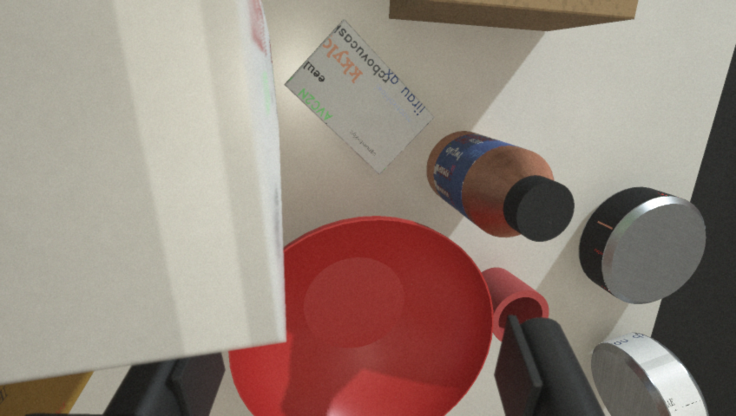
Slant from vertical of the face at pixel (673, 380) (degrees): 37°
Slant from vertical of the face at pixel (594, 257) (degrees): 0°
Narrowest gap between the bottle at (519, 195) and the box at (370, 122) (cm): 1.7 cm
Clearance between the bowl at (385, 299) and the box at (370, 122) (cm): 3.1 cm
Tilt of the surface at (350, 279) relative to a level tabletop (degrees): 0°
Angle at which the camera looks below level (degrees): 69°
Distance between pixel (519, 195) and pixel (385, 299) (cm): 14.7 cm
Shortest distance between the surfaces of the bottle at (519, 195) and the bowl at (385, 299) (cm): 1.6 cm
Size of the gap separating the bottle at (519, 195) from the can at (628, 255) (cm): 8.7 cm
